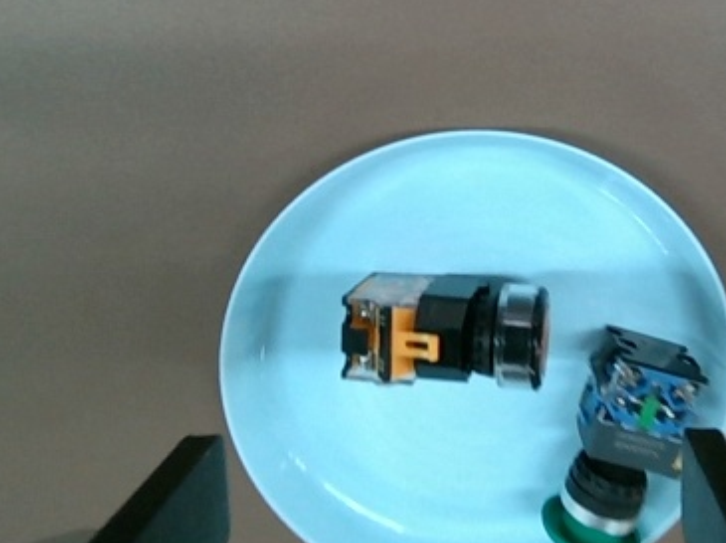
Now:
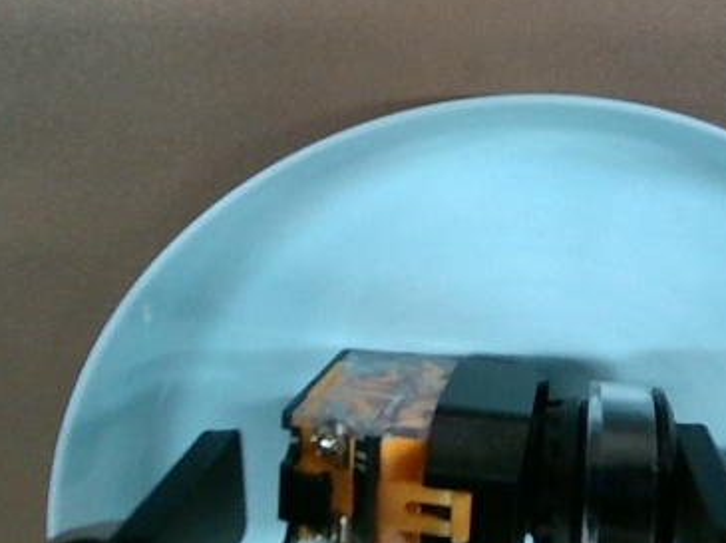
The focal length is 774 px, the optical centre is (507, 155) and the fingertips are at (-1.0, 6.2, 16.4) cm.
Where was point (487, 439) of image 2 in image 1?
[446, 310]
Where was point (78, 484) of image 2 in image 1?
[235, 339]
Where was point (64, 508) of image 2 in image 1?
[228, 353]
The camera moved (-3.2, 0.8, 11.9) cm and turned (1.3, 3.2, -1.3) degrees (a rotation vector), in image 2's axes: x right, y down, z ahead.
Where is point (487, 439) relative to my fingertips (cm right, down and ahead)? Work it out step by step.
Match in image 1: (446, 310)
Lens distortion: small
Corrected for the turn = (446, 310) rotated by (-1.3, -3.2, 1.3) degrees = (398, 327)
Disparity in y = 327 - 439 = -112 px
Pixels from centre = 327 - 155 = 172 px
Depth = (focal length × move down - pixels from centre × move ahead) / disparity = (774 × 0.8 - 172 × 11.9) / (-112) = (619.2 - 2046.8) / (-112) = -1427.6 / (-112) = 12.7 cm
Right of the camera = (x - centre x) × depth / focal length = (487 - 507) × 12.7 / 774 = -0.3 cm
Down from the camera = (y - centre y) × depth / focal length = (439 - 155) × 12.7 / 774 = 4.7 cm
From the fingertips = (right, down, depth) - fingertips = (-0.3, 4.7, 12.7) - (-1.0, 6.2, 16.4) = (0.7, -1.5, -3.7) cm
Would closing now pinch that exact spot? maybe
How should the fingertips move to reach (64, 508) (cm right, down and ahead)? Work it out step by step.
Match in image 1: (228, 353)
Lens distortion: small
Corrected for the turn = (228, 353) rotated by (-1.3, -3.2, 1.3) degrees = (171, 369)
Disparity in y = 369 - 508 = -139 px
Pixels from centre = 369 - 155 = 214 px
Depth = (focal length × move down - pixels from centre × move ahead) / disparity = (774 × 0.8 - 214 × 11.9) / (-139) = (619.2 - 2546.6) / (-139) = -1927.4 / (-139) = 13.9 cm
Right of the camera ≈ -8.1 cm
Down from the camera ≈ 6.4 cm
From the fingertips = (right, down, depth) - fingertips = (-8.1, 6.4, 13.9) - (-1.0, 6.2, 16.4) = (-7.1, 0.2, -2.5) cm
Would closing now pinch that exact spot? no
